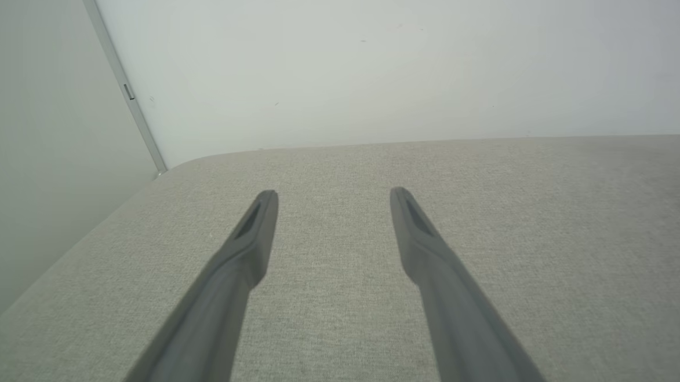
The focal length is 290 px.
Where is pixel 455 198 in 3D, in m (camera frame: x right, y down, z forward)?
(0.133, 0.009, 0.320)

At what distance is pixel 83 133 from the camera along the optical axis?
54.9 cm

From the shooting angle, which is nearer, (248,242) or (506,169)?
(248,242)

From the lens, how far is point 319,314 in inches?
8.82

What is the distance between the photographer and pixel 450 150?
0.434m

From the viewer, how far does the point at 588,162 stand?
0.360 meters

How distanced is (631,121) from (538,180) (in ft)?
1.678

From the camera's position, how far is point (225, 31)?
577 mm

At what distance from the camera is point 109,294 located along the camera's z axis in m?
0.265

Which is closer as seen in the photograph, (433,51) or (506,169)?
(506,169)

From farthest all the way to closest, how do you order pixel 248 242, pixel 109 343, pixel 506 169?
pixel 506 169, pixel 109 343, pixel 248 242

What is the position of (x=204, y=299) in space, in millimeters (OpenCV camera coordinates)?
(-32, 26, 69)

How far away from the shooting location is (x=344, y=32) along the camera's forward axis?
55.8 centimetres

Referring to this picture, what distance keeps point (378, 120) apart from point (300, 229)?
1.383 ft

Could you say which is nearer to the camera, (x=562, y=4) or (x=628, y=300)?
(x=628, y=300)

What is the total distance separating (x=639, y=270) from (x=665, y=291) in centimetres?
2.2

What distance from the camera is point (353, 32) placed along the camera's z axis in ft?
1.823

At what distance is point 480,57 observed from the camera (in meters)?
0.554

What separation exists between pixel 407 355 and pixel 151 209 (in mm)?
368

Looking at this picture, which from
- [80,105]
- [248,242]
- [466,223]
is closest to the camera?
[248,242]

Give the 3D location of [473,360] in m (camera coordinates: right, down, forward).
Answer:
(0.026, 0.033, 0.055)

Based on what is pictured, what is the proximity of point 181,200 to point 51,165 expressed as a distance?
314 mm

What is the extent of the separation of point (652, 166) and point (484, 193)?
9.63 inches
